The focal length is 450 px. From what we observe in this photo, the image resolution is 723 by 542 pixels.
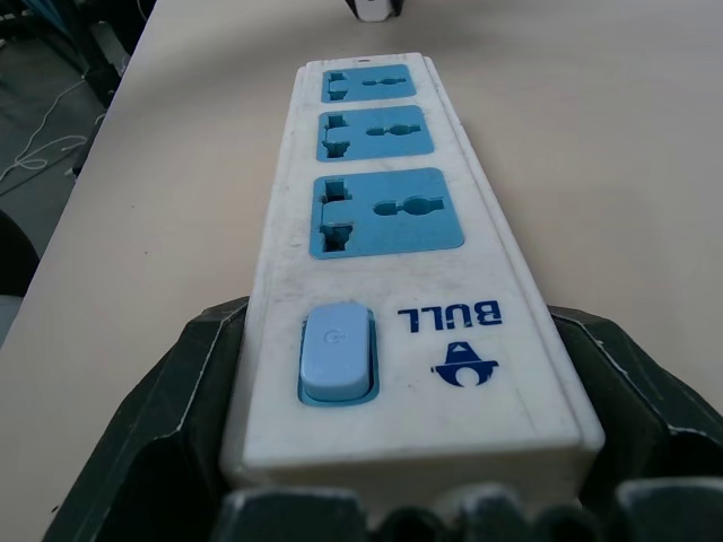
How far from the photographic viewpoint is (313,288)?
3.23 inches

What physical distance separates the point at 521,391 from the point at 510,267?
0.025 m

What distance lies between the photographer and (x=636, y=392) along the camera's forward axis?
0.202 ft

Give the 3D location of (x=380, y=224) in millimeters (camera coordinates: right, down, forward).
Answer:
(5, -10, 95)

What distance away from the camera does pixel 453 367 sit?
69 millimetres

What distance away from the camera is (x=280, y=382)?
0.069m

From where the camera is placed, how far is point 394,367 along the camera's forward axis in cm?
7.0

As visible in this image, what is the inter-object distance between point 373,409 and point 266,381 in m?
0.017

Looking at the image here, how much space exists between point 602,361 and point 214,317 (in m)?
0.063

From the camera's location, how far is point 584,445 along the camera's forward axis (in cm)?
6.1

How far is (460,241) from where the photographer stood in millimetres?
89

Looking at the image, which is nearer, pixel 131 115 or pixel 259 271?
pixel 259 271

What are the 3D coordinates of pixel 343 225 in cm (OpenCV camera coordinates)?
(-0.3, -1.0, 9.5)

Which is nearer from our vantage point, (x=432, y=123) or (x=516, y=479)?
(x=516, y=479)

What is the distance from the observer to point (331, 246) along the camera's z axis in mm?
97

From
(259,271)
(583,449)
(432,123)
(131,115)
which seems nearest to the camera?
(583,449)

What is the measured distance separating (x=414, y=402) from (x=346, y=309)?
0.019m

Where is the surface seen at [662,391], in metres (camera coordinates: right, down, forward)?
(0.042, 0.017, 0.061)

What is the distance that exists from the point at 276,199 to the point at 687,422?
87mm

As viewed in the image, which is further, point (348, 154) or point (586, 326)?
point (348, 154)

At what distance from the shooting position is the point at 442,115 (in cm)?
13.3

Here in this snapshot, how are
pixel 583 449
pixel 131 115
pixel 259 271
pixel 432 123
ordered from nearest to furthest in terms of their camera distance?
pixel 583 449 < pixel 259 271 < pixel 432 123 < pixel 131 115
